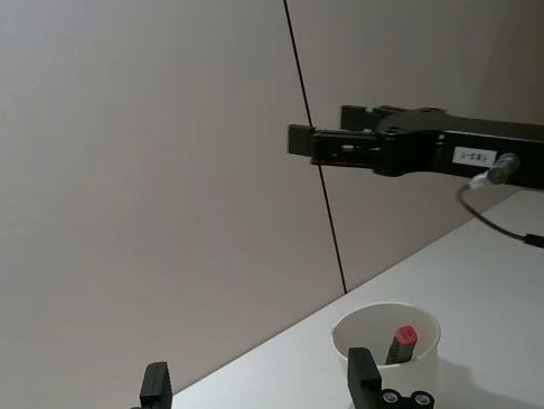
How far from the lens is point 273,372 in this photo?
1.673 feet

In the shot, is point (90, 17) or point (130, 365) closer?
point (90, 17)

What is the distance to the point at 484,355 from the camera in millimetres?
470

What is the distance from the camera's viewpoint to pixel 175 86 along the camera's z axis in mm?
462

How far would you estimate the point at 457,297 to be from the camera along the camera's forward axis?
22.72 inches

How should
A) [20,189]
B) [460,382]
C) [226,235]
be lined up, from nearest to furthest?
[20,189] < [460,382] < [226,235]

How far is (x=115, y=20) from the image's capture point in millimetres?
421

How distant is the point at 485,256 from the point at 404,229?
11.7cm

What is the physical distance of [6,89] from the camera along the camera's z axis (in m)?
0.379

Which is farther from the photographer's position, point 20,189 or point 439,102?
point 439,102

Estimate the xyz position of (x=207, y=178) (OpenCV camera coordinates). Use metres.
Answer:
(-0.073, -0.029, 0.497)

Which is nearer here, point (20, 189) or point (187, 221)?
point (20, 189)

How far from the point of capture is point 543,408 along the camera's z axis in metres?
0.395

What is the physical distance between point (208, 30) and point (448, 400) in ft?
1.455

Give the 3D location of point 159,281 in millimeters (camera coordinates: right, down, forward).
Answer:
(-126, 86, 483)

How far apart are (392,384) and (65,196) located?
335mm

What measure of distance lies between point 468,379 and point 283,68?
39.0 centimetres

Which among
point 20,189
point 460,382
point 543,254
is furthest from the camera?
point 543,254

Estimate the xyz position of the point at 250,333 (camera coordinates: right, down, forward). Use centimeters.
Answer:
(-2.8, 16.5, 55.8)

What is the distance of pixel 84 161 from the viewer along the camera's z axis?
1.387 ft

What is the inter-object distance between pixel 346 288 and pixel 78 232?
377 mm

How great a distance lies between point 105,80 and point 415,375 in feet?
1.236

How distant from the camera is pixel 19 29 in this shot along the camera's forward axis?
37.8cm
